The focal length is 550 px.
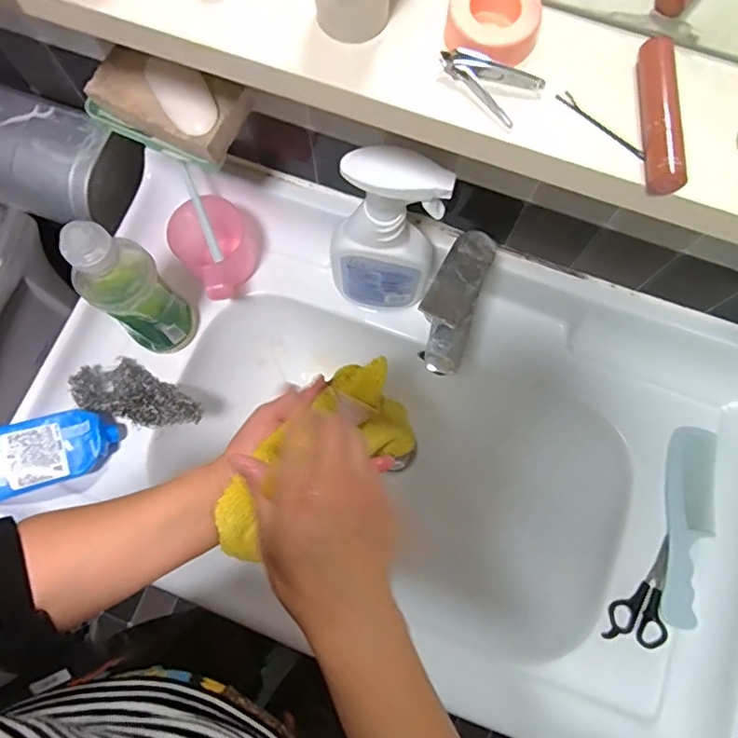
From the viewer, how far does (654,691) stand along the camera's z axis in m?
0.57

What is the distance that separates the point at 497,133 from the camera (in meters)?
0.30

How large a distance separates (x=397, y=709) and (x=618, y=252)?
18.47 inches

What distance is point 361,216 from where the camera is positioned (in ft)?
1.70

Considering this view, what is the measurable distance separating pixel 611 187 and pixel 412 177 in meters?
0.18

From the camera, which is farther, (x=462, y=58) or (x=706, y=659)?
(x=706, y=659)

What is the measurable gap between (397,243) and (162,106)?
0.24 metres

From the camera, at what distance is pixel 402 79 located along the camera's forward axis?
1.029 feet

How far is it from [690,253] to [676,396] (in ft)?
0.69

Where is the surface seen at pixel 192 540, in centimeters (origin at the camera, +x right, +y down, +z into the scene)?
(-13.3, 13.0, 41.1)

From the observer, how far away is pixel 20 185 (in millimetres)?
688

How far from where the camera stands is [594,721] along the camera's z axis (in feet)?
1.83

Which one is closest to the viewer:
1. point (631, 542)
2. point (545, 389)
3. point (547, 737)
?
point (547, 737)

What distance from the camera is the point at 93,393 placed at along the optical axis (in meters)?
0.64

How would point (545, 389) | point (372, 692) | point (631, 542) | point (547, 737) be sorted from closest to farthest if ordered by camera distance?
point (372, 692)
point (547, 737)
point (631, 542)
point (545, 389)

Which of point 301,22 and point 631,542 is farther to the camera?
point 631,542

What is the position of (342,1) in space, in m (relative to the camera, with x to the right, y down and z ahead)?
(-0.014, -0.198, 0.294)

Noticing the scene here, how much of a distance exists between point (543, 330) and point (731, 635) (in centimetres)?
37.6

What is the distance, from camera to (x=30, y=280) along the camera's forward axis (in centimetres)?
115.4

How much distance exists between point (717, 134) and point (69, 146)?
2.219 ft

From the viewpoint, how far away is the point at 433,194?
44.3 cm

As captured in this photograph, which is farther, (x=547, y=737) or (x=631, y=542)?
(x=631, y=542)

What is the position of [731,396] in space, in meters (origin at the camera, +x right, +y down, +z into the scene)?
(0.420, 0.032, 0.631)
